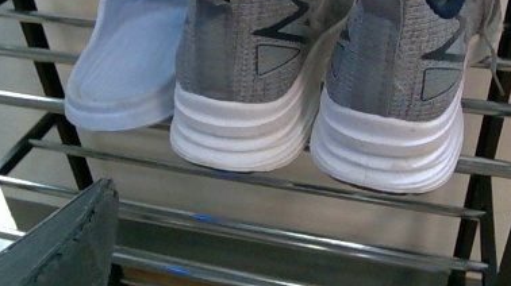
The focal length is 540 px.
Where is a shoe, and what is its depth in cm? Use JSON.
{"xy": [388, 124], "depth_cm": 27.1}
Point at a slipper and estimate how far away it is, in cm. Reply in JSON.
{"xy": [122, 81], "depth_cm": 35.2}
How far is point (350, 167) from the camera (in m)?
0.287
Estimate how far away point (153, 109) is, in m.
0.341
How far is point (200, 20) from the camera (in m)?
0.278
